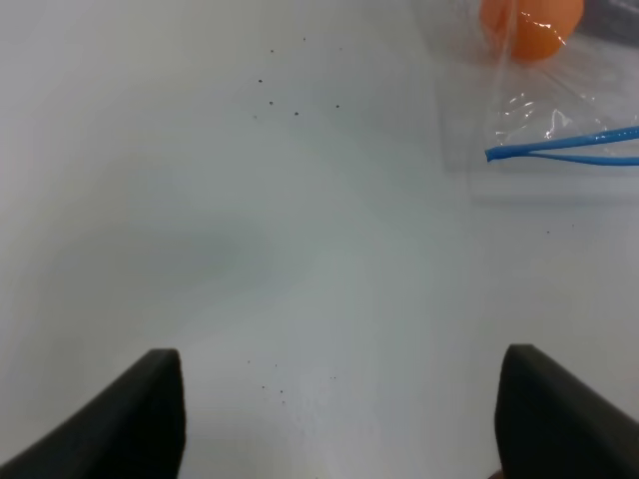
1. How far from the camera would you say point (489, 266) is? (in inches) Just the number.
17.2
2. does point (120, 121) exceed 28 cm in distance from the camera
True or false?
True
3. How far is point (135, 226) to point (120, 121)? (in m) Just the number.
0.093
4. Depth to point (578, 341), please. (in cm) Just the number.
40.7
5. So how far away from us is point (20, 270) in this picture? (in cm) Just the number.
42.1
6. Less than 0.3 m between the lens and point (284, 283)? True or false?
False
